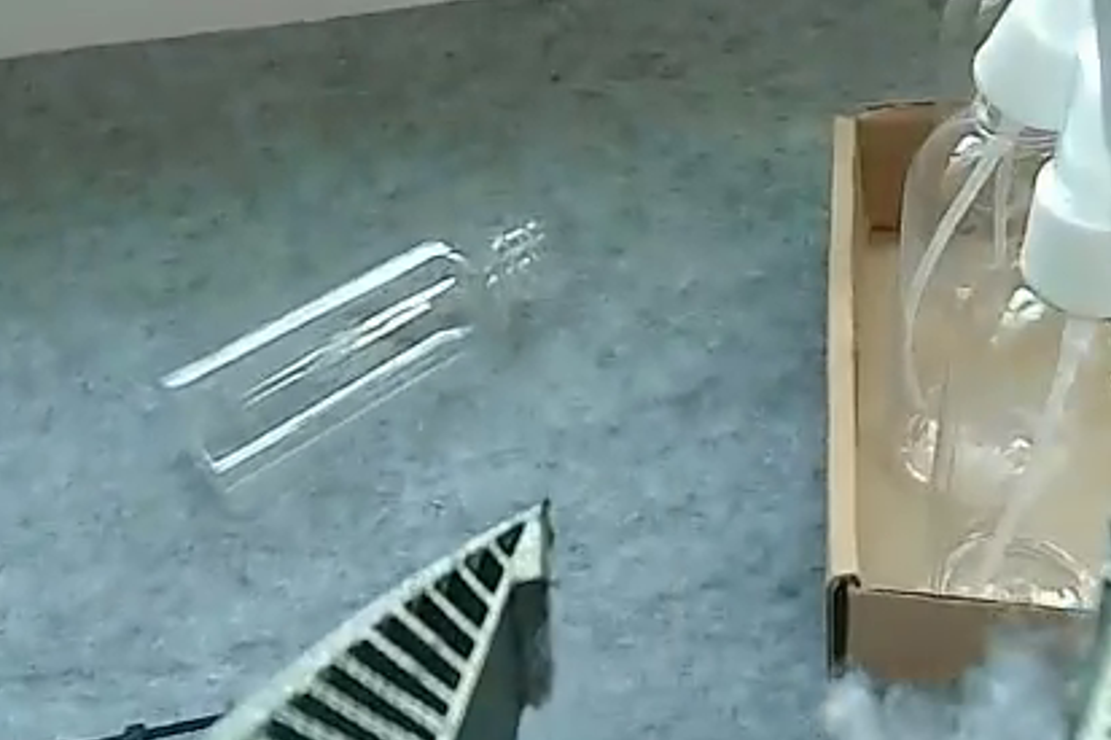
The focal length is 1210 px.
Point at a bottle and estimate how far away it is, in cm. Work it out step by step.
Location: (377, 335)
Edges: (191, 440), (539, 258)
Span in pixels = √((539 − 191)² + (440 − 258)²) = 393 px
Real span ≈ 11.3 cm
Distance from the camera = focal length × real span / span in pixels = 1210 × 11.3 / 393 = 34.8 cm
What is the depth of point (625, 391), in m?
0.33
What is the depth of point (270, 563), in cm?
30.1
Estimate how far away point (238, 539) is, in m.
0.31
